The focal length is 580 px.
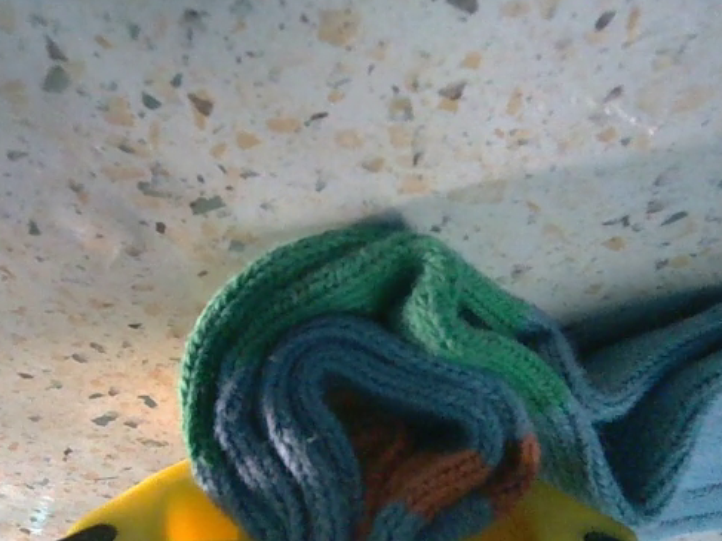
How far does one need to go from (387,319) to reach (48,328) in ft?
0.157

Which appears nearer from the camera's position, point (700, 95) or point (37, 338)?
point (700, 95)

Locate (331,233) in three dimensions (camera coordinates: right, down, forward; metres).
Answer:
(-0.004, -0.005, 0.071)

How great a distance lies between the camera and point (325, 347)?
7.0 centimetres

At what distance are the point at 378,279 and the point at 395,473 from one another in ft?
0.075

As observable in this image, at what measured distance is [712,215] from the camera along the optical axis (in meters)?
0.074

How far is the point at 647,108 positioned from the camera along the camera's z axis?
0.062 m

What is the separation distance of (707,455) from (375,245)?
8.1 cm

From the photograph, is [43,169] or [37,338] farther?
[37,338]

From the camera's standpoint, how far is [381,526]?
0.063m

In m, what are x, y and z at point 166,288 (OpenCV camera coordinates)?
(-0.026, 0.002, 0.076)

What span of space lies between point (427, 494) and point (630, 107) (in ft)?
0.157

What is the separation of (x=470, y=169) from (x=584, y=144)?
13 millimetres

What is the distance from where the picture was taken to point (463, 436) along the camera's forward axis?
0.072 metres

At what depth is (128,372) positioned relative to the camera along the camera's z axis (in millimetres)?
89

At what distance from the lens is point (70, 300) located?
0.249 ft

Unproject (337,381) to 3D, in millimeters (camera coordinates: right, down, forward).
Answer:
(-3, 14, 71)

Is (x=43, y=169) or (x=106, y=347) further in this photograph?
(x=106, y=347)

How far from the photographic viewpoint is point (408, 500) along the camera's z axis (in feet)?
0.215

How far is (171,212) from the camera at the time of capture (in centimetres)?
6.6
